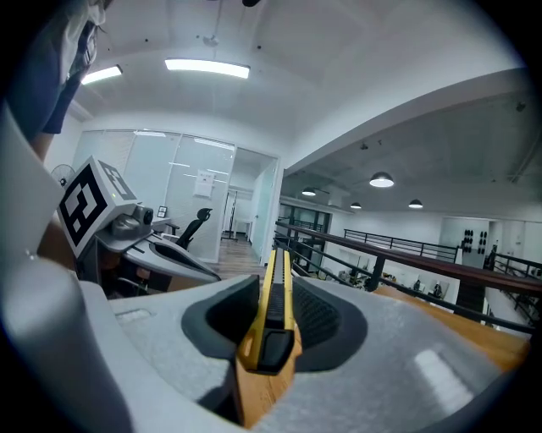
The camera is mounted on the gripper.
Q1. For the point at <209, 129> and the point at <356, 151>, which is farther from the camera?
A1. point at <356, 151>

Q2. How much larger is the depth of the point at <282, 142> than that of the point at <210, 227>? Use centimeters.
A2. 40

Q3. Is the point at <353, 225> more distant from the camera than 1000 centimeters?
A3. no

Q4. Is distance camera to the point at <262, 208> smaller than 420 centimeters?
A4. yes

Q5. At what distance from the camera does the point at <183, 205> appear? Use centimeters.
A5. 210

